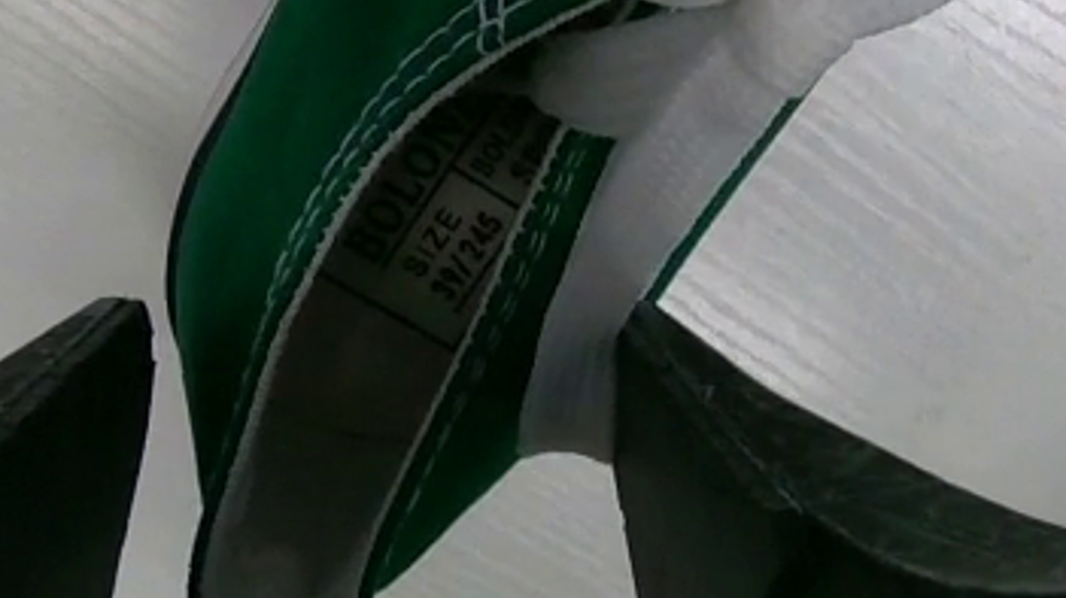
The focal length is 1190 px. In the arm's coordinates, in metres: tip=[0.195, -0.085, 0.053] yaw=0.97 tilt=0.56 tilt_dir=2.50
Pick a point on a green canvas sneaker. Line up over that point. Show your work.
Green canvas sneaker: pixel (554, 86)
Where the gripper would land: (375, 204)
Offset right in the picture ≈ 0.019 m
Offset up in the picture ≈ 0.036 m
Picture right, in the arm's axes = (cos(yaw), sin(yaw)) = (cos(0.97), sin(0.97)) = (0.565, 0.825)
Picture up, in the arm's axes = (-sin(yaw), cos(yaw)) = (-0.825, 0.565)
Move = offset right * picture right + offset up * picture up = 0.019 * (0.565, 0.825) + 0.036 * (-0.825, 0.565) = (-0.019, 0.036) m
Goal = tip + move = (0.195, -0.085) + (-0.019, 0.036) = (0.176, -0.049) m
Distance to move = sqrt((-0.019)^2 + 0.036^2) = 0.041 m
Lined up already (within 0.02 m)? 0.041 >= 0.02, so no
